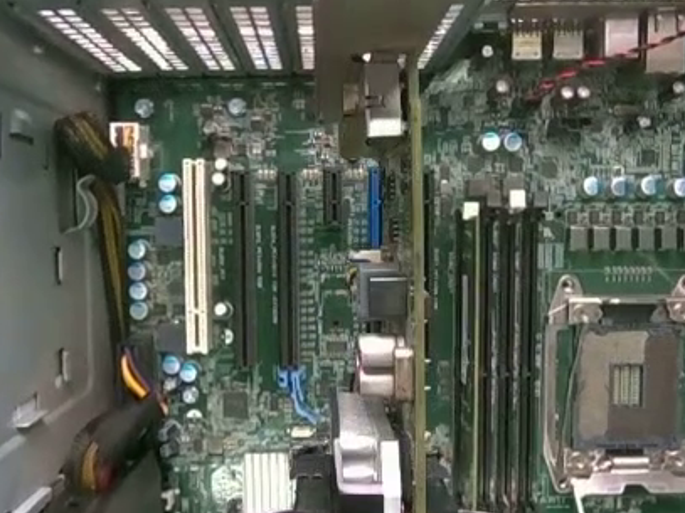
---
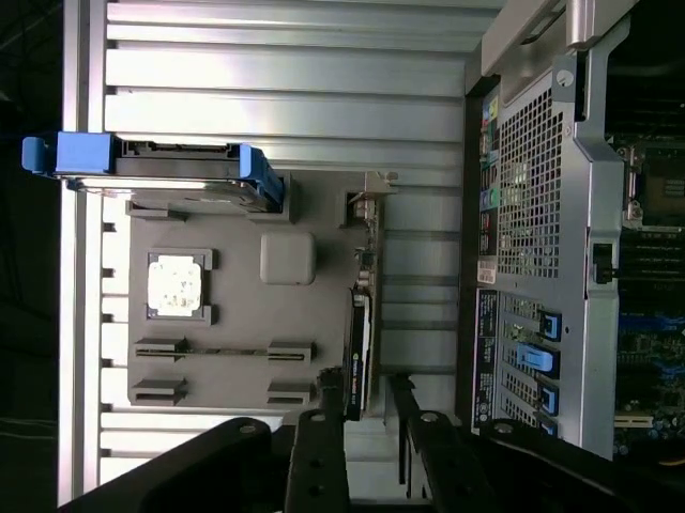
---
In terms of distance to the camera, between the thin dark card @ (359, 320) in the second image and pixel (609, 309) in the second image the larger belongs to the thin dark card @ (359, 320) in the second image.
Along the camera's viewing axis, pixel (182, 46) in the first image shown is 25.1cm out.
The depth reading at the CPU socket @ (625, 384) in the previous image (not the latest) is 31.0cm.
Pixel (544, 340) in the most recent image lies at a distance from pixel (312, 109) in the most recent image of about 26.2cm.
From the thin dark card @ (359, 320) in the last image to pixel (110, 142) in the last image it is 18.2cm.
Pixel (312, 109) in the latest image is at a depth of 36.9cm.
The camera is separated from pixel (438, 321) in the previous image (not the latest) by 30.7cm.
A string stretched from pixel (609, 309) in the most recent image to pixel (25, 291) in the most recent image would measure 148.5cm.
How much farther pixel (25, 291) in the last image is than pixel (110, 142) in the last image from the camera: 102.5cm.
